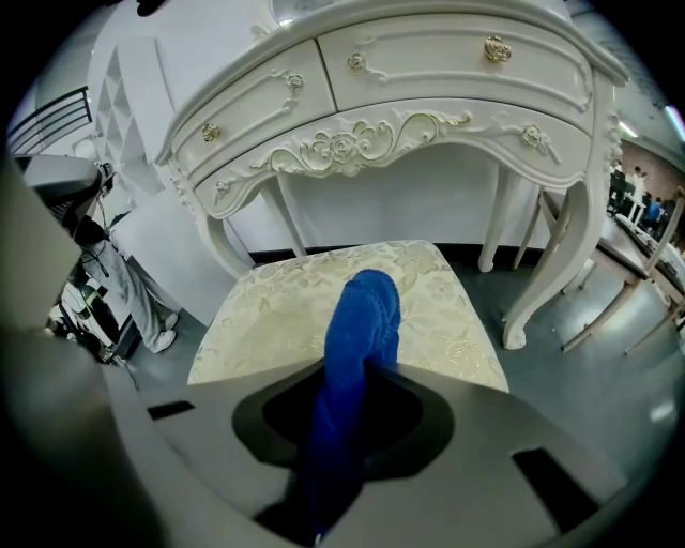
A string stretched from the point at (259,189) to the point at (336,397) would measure 368 millimeters.
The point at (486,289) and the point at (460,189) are 429 millimeters apart.
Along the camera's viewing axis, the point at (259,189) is 286 millimeters out.
